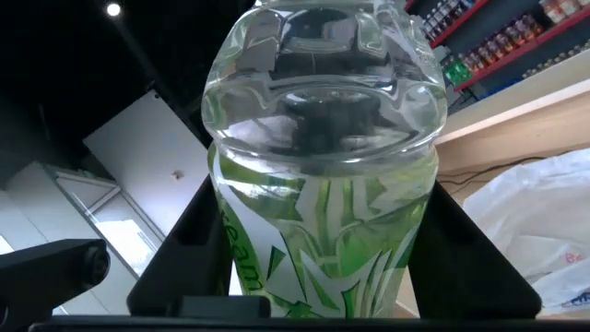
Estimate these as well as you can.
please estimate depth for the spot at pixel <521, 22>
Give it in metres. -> 1.812
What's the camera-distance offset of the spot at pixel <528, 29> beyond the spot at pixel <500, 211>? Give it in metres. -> 1.282
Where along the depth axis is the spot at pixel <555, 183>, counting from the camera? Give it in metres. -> 0.486
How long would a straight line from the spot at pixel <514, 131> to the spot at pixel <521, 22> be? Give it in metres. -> 1.599
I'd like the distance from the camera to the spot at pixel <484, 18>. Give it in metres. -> 2.100
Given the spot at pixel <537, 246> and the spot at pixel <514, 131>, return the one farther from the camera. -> spot at pixel <514, 131>
